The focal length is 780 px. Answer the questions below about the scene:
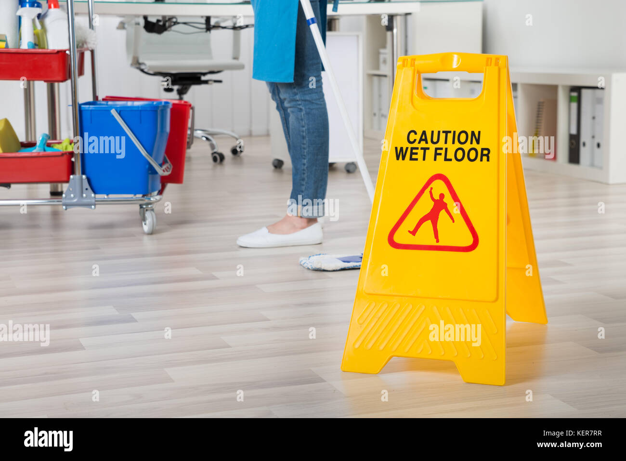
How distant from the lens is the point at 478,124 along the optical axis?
3.88 ft

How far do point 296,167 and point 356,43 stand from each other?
4.68ft

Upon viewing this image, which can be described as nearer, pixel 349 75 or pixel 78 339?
pixel 78 339

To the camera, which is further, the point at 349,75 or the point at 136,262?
the point at 349,75

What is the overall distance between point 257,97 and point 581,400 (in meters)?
4.31

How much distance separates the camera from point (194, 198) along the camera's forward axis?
114 inches

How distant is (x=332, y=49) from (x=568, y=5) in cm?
128

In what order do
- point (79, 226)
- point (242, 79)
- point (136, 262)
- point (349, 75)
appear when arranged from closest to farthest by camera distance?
point (136, 262), point (79, 226), point (349, 75), point (242, 79)

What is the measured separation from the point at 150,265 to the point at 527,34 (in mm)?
2868

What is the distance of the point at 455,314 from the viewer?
1.17 metres

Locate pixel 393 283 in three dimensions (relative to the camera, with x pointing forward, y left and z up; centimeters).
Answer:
(121, -12, -8)

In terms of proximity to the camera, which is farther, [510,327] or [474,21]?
[474,21]

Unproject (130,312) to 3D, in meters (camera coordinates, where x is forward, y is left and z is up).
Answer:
(1.53, 0.36, -0.16)

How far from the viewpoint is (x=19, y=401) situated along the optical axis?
1092 millimetres

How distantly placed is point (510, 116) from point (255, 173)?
2.33 m

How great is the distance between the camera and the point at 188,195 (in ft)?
9.72

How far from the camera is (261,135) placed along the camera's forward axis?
5.18 metres

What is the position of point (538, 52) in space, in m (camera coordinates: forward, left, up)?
(4.03, -1.16, 0.92)

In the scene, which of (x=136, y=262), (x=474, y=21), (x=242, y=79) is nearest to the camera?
(x=136, y=262)

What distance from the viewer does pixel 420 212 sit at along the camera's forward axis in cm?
119

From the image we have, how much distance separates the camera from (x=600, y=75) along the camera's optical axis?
3043 mm

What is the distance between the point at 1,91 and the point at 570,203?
3.41 metres
